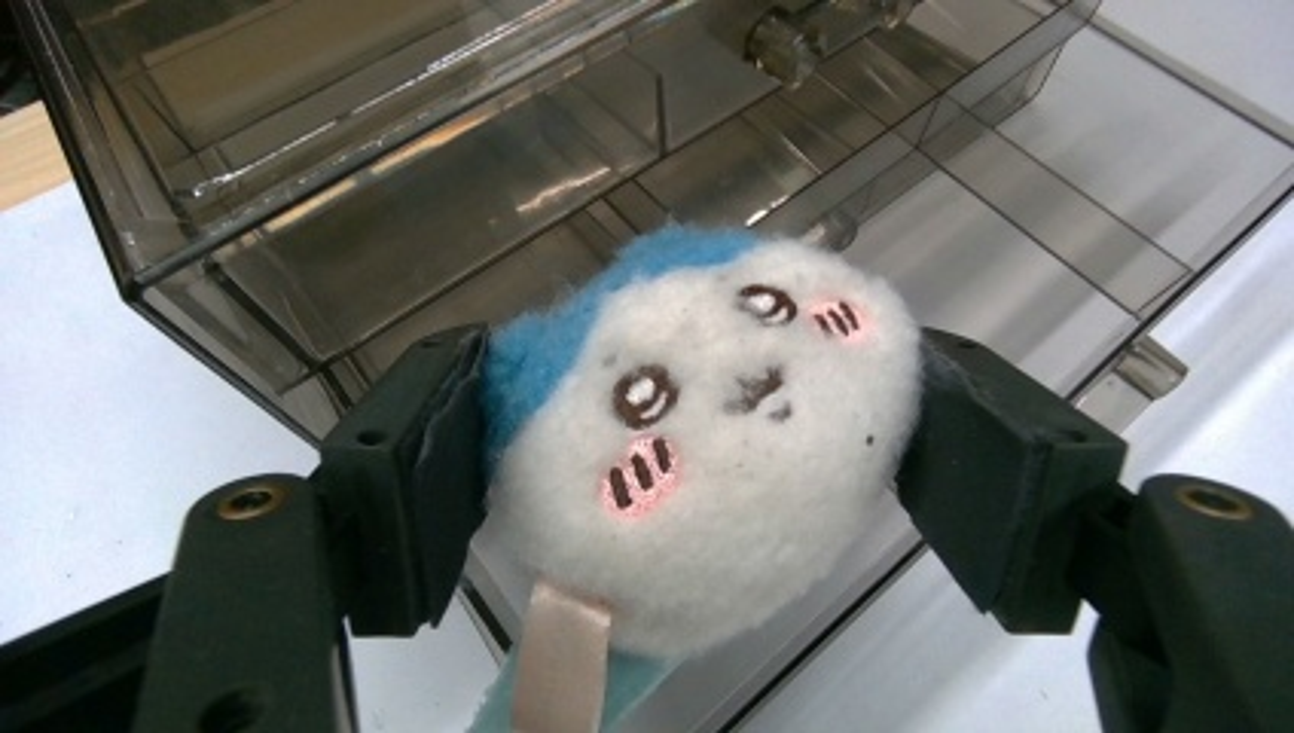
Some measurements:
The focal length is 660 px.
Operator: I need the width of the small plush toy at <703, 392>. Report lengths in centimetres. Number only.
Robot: 6
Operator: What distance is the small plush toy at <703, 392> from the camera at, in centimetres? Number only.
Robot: 8
